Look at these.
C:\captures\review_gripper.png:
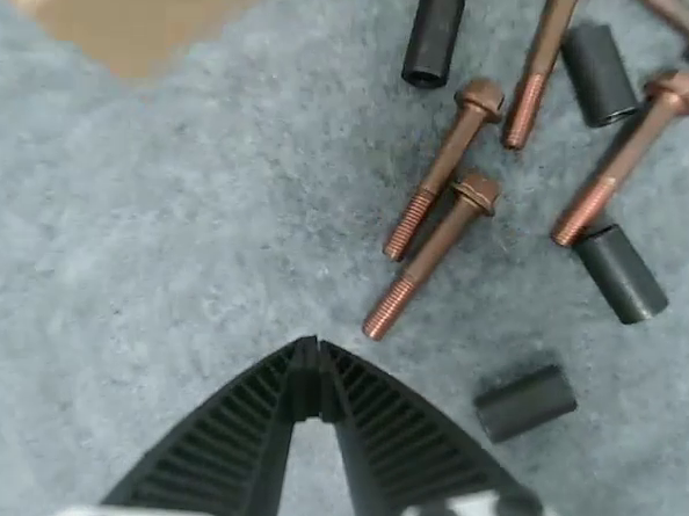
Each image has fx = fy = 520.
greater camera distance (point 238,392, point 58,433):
point 58,433
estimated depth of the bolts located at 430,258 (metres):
0.199
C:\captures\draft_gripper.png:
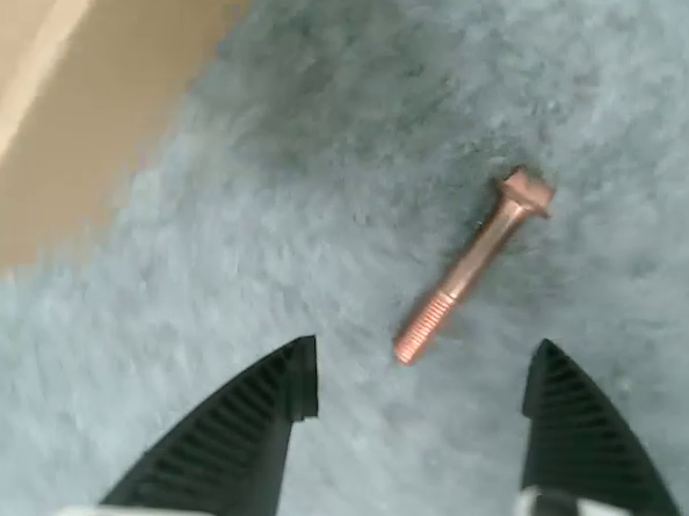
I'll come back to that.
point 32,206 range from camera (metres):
0.145
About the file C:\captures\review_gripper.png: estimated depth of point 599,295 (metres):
0.202
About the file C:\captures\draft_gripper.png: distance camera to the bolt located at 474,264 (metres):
0.173
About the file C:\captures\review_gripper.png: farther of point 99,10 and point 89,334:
point 89,334
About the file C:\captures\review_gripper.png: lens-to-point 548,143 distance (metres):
0.207
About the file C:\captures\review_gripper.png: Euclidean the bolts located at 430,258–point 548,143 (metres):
0.067
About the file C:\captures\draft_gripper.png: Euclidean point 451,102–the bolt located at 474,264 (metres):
0.053
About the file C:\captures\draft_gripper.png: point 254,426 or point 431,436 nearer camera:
point 254,426
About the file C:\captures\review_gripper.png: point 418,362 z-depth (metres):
0.208
